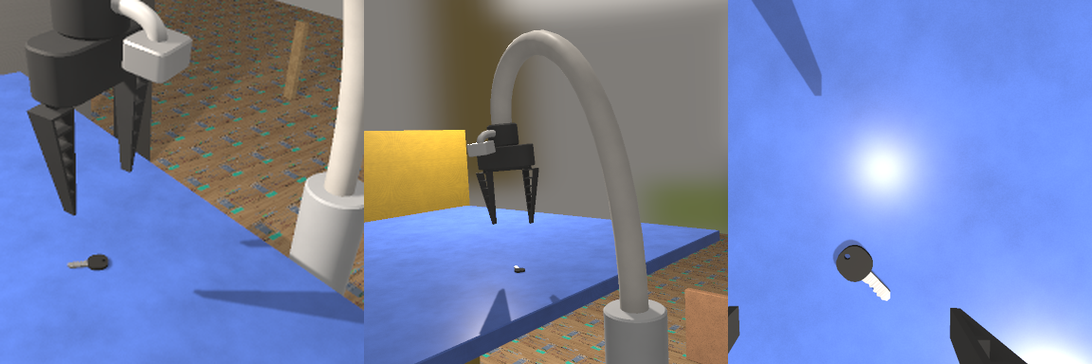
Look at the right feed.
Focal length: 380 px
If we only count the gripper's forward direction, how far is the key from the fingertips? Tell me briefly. Something like 9.9 centimeters.
